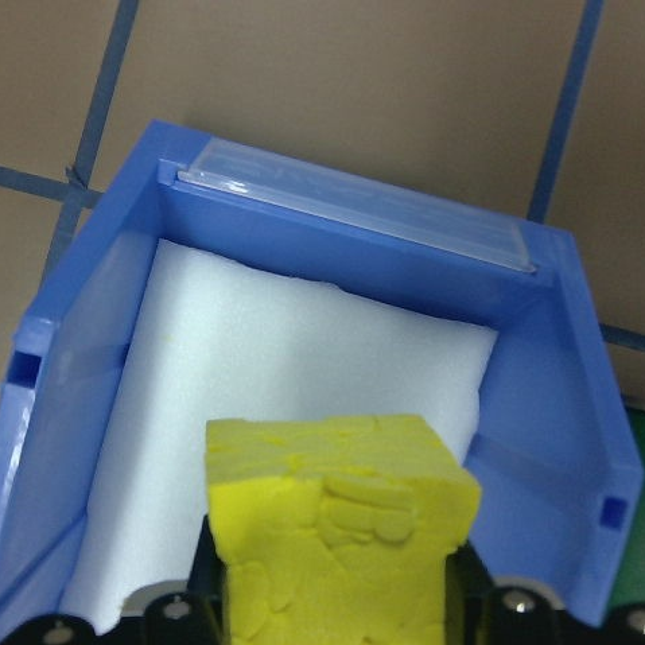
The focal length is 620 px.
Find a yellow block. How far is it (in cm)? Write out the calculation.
Location: (334, 524)
Endpoints: (210, 530), (469, 530)
Span in pixels = 469 - 210 = 259 px
Real span: about 5.5 cm
Depth = focal length * real span / span in pixels = 620 * 5.5 / 259 = 13.2 cm
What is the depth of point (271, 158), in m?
0.274
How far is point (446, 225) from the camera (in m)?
0.268
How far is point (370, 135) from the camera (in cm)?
32.6
